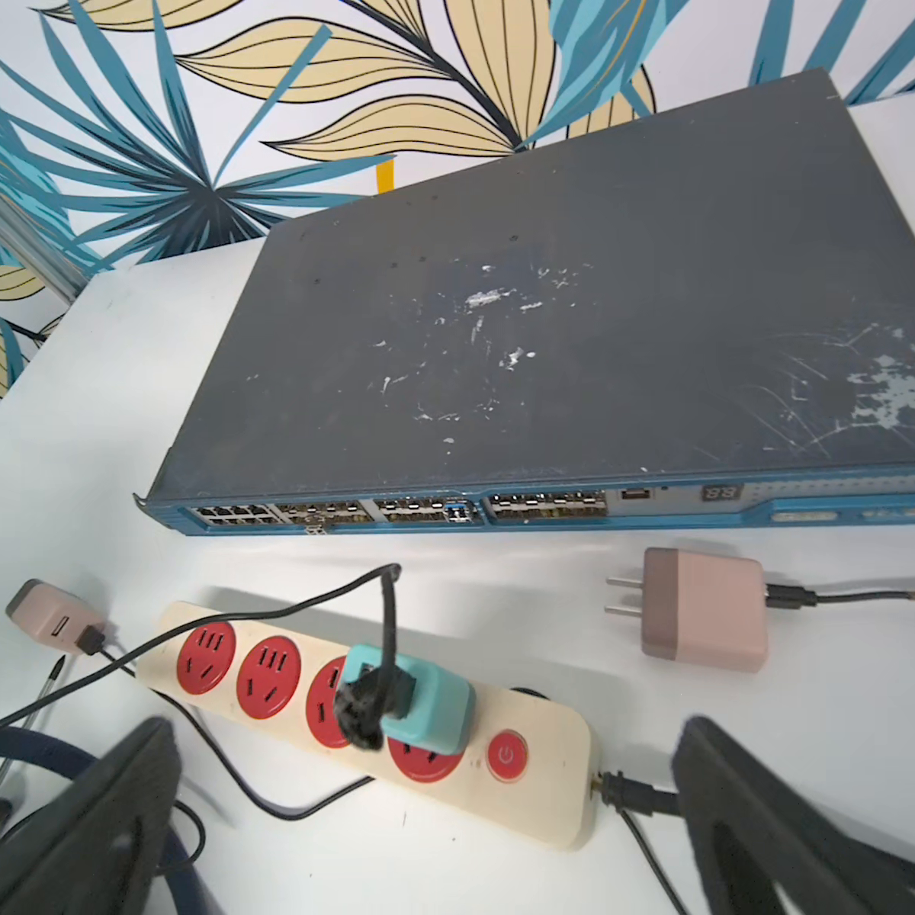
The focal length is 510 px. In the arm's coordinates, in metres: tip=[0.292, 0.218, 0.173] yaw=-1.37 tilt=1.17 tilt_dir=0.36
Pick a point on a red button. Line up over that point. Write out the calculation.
Red button: pixel (508, 748)
Going straight down, the gripper lands at: (549, 819)
Gap right in the image: about -0.013 m
Gap up in the image: about 0.022 m
Image right, in the arm's axes = (cos(yaw), sin(yaw)) = (cos(-1.37), sin(-1.37)) = (0.199, -0.980)
Image up, in the arm's axes = (-sin(yaw), cos(yaw)) = (0.980, 0.199)
Move = gap right * image right + gap up * image up = -0.013 * (0.199, -0.980) + 0.022 * (0.980, 0.199) = (0.019, 0.017) m
Target = tip + move = (0.292, 0.218) + (0.019, 0.017) = (0.311, 0.235) m
Length of the move = sqrt(0.019^2 + 0.017^2) = 0.025 m
Lined up before moving (within 0.02 m)? 0.025 >= 0.02, so no
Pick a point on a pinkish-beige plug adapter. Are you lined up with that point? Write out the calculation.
Pinkish-beige plug adapter: pixel (702, 618)
Going straight down, the gripper lands at: (549, 819)
Gap right in the image: about 0.072 m
Gap up in the image: about 0.062 m
Image right, in the arm's axes = (cos(yaw), sin(yaw)) = (cos(-1.37), sin(-1.37)) = (0.199, -0.980)
Image up, in the arm's axes = (-sin(yaw), cos(yaw)) = (0.980, 0.199)
Move = gap right * image right + gap up * image up = 0.072 * (0.199, -0.980) + 0.062 * (0.980, 0.199) = (0.075, -0.058) m
Target = tip + move = (0.292, 0.218) + (0.075, -0.058) = (0.367, 0.160) m
Length of the move = sqrt(0.075^2 + (-0.058)^2) = 0.095 m
Lined up (within 0.02 m)? 0.095 >= 0.02, so no
